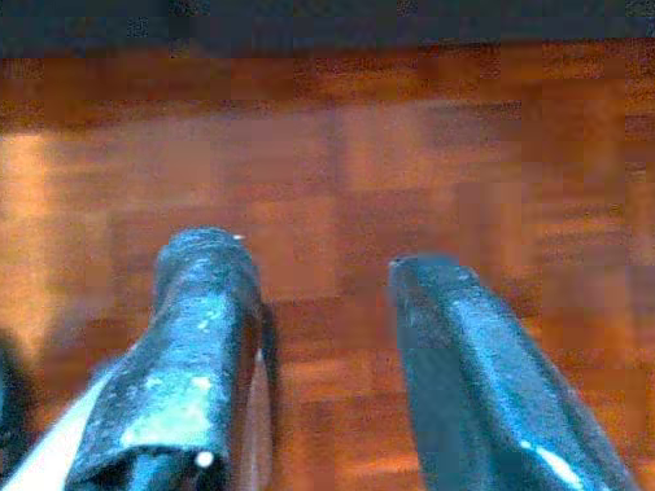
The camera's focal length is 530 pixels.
The point at (x=47, y=368) vs the parquet floor @ (x=423, y=154), which is nearer the lens? Answer: the point at (x=47, y=368)
The point at (x=498, y=311) vs the point at (x=309, y=223), which is nearer the lens? Answer: the point at (x=498, y=311)
What's the camera depth reading for the point at (x=330, y=443)? Answer: 688 mm
Work out how far the point at (x=306, y=355) is from the camera's viewpoint. Answer: 677 mm
